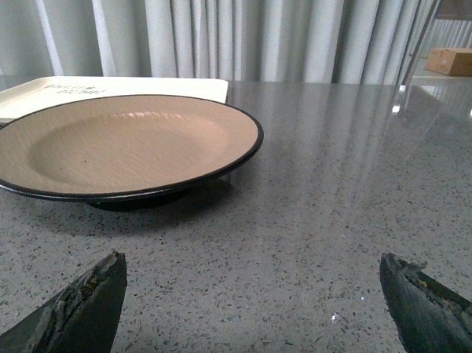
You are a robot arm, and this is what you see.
### Given the gripper's current pointing direction, how far ahead of the fingertips is the plate @ (125, 147)?
a. 21.6 centimeters
b. 82.4 centimeters
c. 42.1 centimeters
a. 21.6 centimeters

### Gripper needs to go left or right to reach the plate @ (125, 147)?
a. left
b. right
a. left

